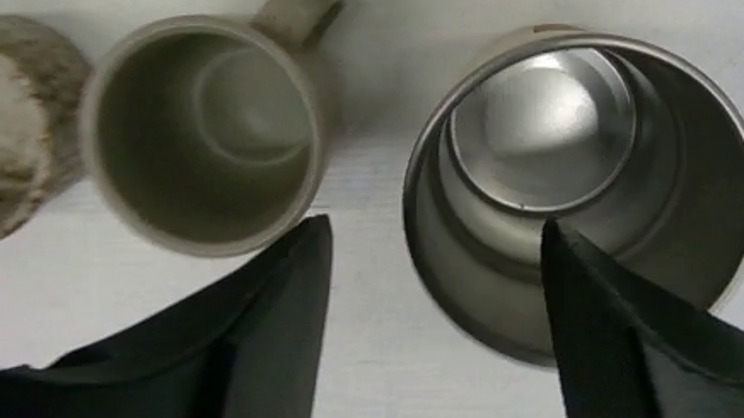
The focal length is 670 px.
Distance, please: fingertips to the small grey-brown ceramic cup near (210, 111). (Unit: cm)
around 10.6 centimeters
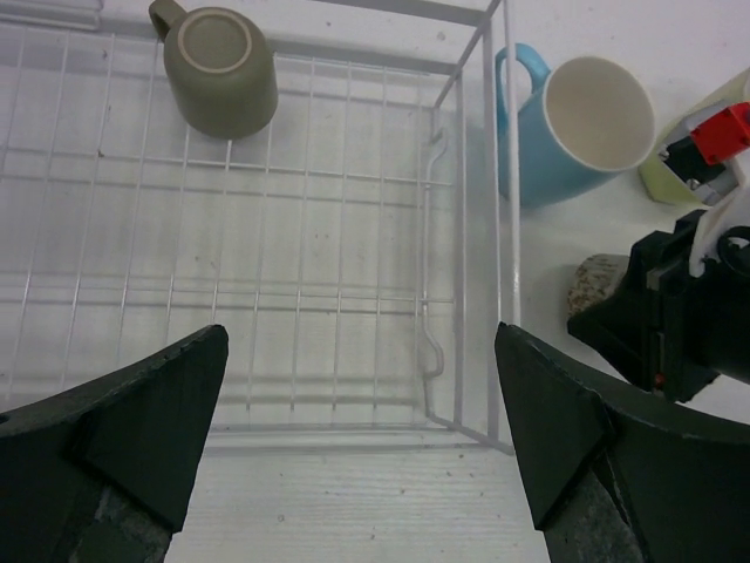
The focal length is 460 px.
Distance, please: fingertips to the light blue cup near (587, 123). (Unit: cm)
around 27.7 centimeters
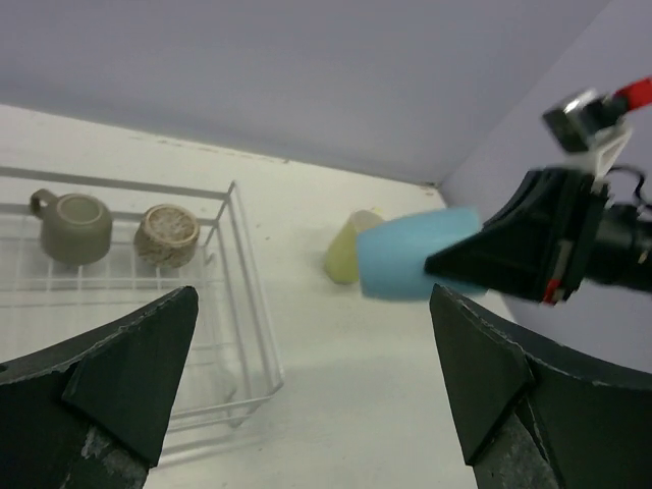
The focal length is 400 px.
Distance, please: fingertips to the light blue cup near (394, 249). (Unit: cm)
around 18.3 centimeters
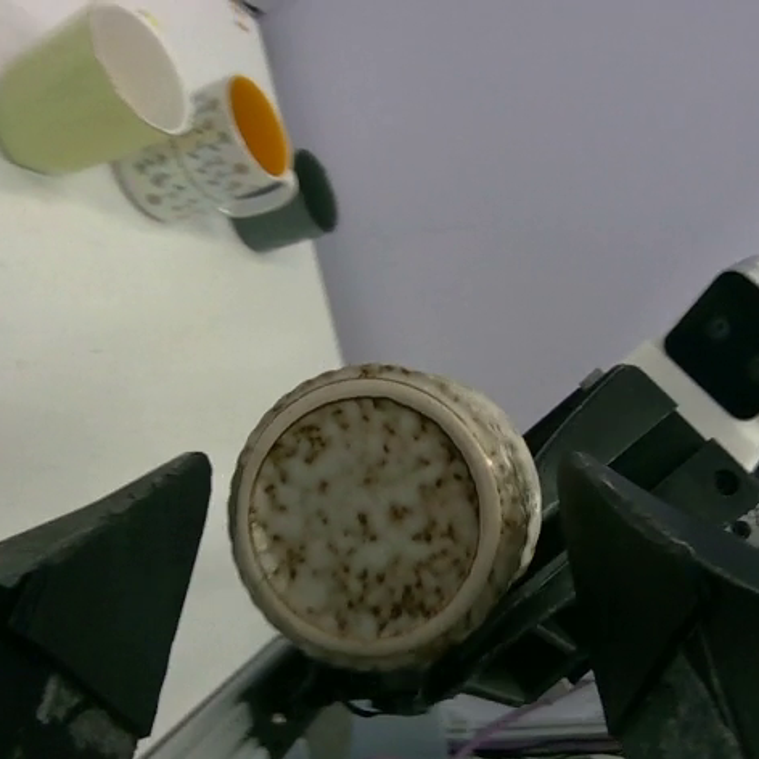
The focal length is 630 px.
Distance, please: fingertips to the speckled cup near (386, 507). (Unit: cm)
around 0.9 centimeters
